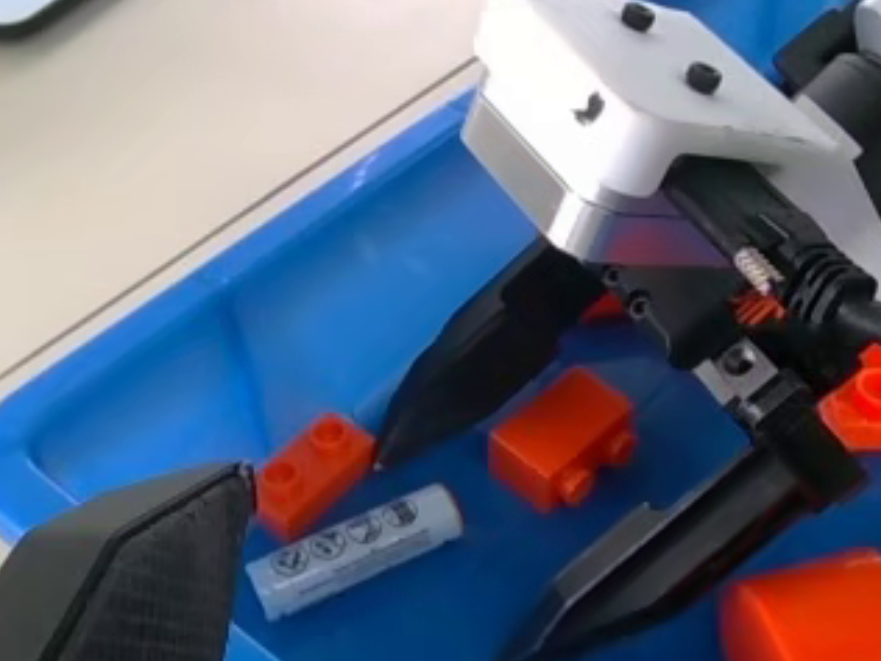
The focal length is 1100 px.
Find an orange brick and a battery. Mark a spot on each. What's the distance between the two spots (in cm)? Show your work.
Orange brick: at (832, 648), depth ≈ 19.8 cm
Battery: at (344, 553), depth ≈ 23.2 cm
Difference in the image plane ≈ 9.5 cm
Depth difference = 23.2 - 19.8 = 3.4 cm
Total distance = √(difference in the image plane² + depth difference²) = √(9.5² + 3.4²) = 10.1 cm
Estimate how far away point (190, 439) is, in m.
0.225
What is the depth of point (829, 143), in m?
0.171
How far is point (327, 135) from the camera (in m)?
0.343
